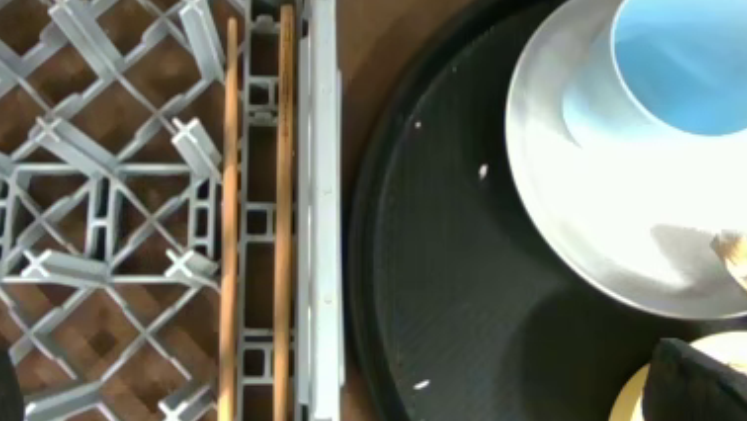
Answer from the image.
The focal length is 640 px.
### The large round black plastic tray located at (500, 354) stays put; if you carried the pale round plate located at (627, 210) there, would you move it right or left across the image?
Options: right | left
left

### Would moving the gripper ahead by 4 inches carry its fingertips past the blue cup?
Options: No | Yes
No

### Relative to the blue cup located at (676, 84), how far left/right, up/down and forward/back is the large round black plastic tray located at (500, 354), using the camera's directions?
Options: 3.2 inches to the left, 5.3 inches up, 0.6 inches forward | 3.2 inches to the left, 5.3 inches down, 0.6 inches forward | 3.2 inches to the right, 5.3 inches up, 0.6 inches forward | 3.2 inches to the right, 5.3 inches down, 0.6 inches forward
3.2 inches to the left, 5.3 inches down, 0.6 inches forward

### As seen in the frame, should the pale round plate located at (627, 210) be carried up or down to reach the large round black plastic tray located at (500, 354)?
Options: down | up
down

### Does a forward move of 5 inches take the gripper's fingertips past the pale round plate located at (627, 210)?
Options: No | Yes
No

